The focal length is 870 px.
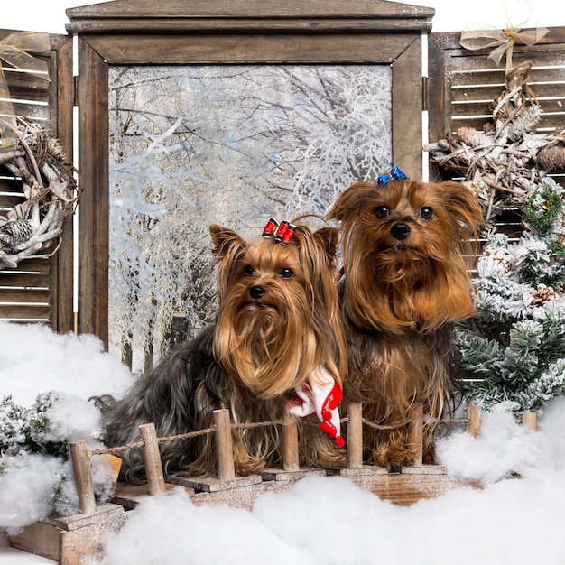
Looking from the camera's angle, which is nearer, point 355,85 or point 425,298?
point 425,298

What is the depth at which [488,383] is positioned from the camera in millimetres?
2547

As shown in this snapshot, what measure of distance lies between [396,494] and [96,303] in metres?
1.28

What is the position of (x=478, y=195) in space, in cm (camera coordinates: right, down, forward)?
(63, -28, 280)

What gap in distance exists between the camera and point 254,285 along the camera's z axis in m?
1.94

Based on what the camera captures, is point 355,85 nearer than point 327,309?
No

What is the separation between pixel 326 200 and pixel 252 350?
1054 millimetres

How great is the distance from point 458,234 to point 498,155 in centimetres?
75

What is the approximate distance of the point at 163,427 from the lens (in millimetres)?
2137

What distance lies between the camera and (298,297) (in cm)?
198

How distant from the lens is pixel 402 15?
2.90 metres

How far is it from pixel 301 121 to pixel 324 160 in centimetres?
15

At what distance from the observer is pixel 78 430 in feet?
5.99

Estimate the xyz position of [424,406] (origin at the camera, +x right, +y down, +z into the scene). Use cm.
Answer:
(36, 32, 222)

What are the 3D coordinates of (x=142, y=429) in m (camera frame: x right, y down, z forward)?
(-0.30, 0.31, 1.85)

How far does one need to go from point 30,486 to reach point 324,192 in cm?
151

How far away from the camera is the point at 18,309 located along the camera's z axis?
2920 mm

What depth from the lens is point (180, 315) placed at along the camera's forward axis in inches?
115

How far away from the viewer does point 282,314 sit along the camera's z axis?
1.96 m

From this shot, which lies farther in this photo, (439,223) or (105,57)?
(105,57)

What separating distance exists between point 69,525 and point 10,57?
175 cm
